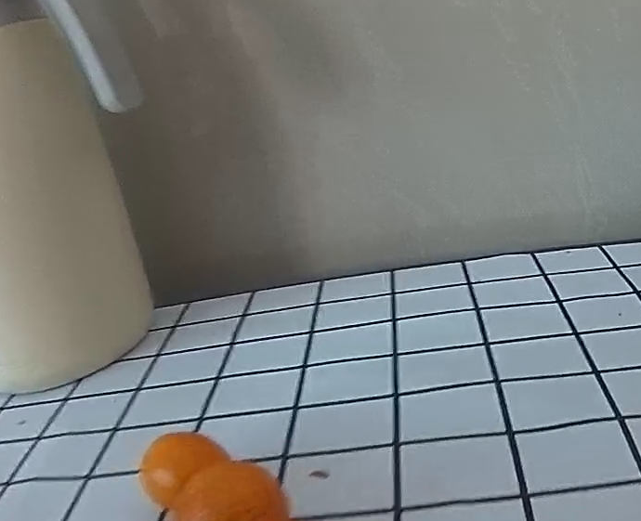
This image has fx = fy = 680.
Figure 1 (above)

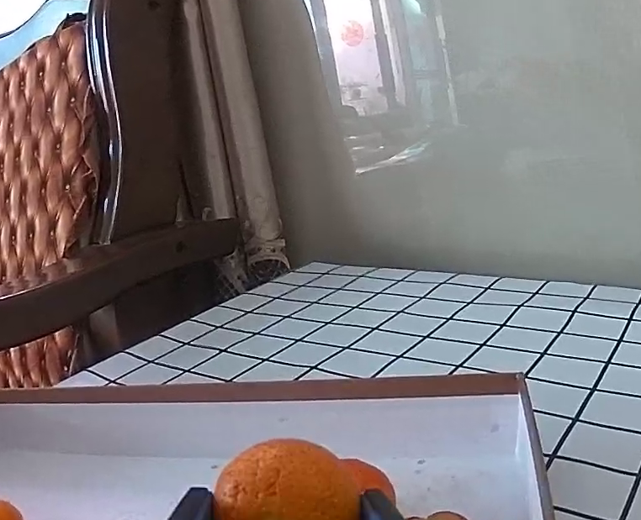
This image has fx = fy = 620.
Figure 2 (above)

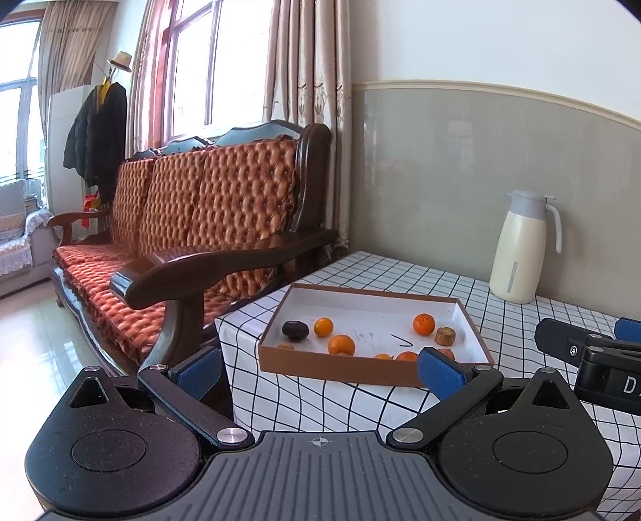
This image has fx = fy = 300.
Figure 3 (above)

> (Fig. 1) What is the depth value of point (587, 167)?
452 mm
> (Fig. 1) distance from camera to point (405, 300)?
408 mm
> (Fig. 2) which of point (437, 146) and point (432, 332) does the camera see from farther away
point (437, 146)
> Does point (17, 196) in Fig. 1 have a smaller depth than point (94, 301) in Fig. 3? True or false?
true
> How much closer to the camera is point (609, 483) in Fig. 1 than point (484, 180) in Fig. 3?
486 mm
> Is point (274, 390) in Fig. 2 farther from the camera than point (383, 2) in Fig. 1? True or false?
false
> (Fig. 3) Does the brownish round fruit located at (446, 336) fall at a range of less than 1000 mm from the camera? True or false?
true
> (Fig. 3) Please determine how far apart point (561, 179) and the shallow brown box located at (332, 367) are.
761 mm
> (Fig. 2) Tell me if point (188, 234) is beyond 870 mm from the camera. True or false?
false
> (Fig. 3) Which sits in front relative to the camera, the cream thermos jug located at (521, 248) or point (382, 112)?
the cream thermos jug located at (521, 248)
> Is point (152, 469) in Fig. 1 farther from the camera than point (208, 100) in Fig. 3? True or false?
false
